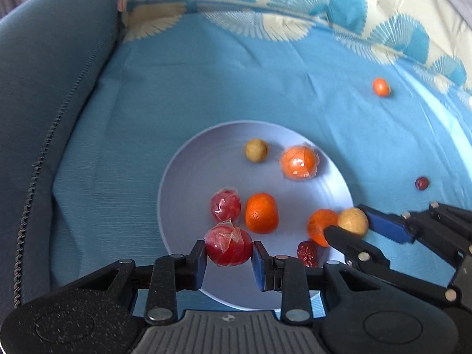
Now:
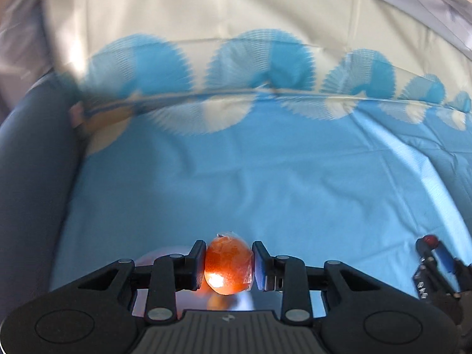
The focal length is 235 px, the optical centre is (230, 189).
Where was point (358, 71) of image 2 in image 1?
[401, 32]
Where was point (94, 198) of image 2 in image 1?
[138, 74]
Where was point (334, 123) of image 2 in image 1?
[380, 66]
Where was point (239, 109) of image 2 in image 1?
[298, 30]
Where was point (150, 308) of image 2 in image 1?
on the gripper
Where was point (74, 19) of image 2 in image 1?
out of view
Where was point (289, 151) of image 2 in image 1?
[348, 72]
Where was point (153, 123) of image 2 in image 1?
[210, 21]
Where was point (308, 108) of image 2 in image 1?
[357, 47]
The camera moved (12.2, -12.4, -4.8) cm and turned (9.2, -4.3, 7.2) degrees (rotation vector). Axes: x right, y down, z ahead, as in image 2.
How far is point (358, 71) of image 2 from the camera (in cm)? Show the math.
Match in image 1: (401, 32)
Lens distortion: too large to triangulate
Estimated depth ≈ 49.8 cm
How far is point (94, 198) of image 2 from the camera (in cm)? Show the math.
Match in image 1: (138, 74)
Lens distortion: too large to triangulate
Estimated depth ≈ 39.2 cm
